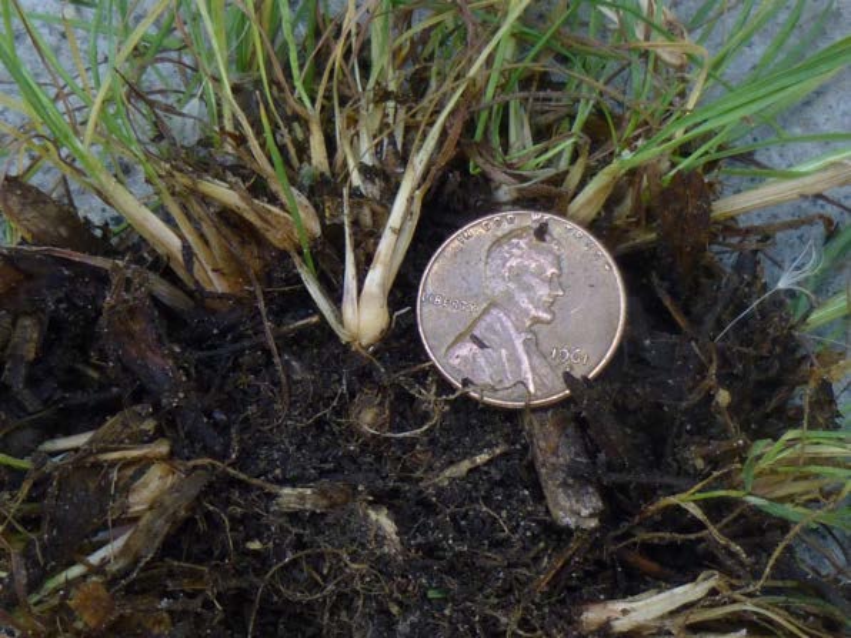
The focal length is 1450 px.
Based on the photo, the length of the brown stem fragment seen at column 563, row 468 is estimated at 0.4 inches.
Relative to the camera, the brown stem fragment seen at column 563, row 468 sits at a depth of 5.1 inches.
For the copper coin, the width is 0.8 inches.
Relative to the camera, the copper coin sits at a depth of 5.3 inches.
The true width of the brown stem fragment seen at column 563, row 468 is 0.2 inches.
